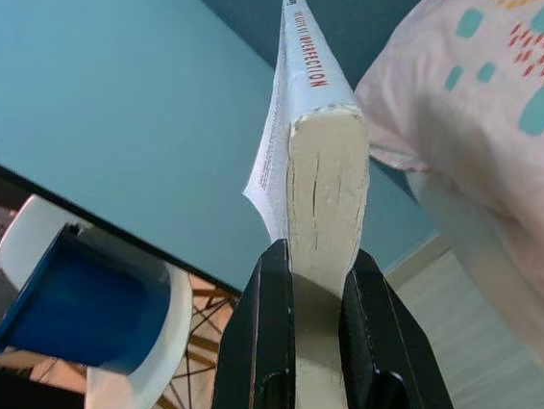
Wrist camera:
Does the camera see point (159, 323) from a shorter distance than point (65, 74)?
Nope
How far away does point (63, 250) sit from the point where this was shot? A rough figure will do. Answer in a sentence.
From where the picture was taken, point (63, 250) is about 35 in away.
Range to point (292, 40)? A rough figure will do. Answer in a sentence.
Relative to the camera, point (292, 40) sits at a depth of 5 in.
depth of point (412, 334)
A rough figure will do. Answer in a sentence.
The depth at point (412, 334) is 3 in.
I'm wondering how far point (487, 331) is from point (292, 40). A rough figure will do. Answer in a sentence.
Between point (292, 40) and point (487, 331), the distance is 35 in.
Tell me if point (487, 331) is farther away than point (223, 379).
Yep
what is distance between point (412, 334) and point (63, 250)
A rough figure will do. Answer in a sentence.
Point (412, 334) and point (63, 250) are 38 in apart.
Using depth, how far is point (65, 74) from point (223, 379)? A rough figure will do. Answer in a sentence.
The real-world distance between point (65, 74) and point (223, 379) is approximately 26 in.
